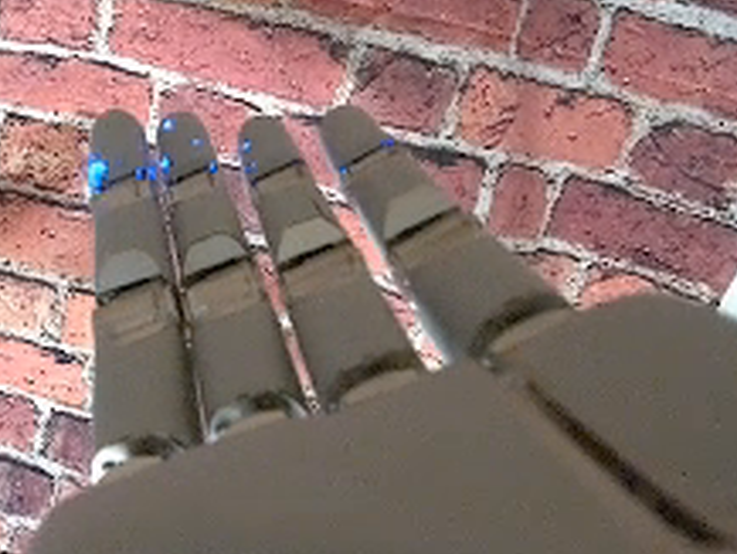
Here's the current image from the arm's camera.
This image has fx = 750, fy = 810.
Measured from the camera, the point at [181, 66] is 24 in away.
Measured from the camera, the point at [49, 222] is 25 in away.
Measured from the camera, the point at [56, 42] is 23 in away.
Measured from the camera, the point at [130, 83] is 24 in away.
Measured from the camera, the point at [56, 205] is 25 in away.
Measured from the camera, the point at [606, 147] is 30 in away.
